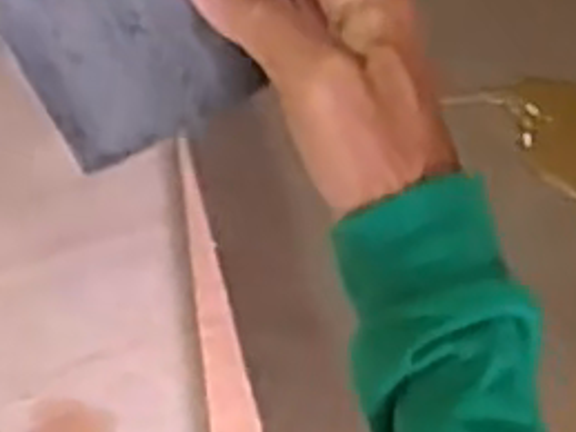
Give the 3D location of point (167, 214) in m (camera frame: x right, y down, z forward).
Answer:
(-0.068, 0.000, 0.726)

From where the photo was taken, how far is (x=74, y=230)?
2.389 feet

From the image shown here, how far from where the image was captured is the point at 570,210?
756 mm

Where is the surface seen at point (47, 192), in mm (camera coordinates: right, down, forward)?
(-136, -13, 730)

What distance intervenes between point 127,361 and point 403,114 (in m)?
0.34

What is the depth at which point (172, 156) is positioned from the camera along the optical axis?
727mm

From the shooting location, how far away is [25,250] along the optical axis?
2.387 feet

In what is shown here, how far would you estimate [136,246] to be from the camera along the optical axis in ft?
2.39

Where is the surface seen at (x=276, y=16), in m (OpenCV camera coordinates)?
(-0.004, -0.063, 0.419)

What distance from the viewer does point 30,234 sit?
0.73m

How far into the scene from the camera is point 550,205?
0.75m

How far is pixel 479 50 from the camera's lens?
2.564 ft

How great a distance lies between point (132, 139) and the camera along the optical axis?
0.48 meters
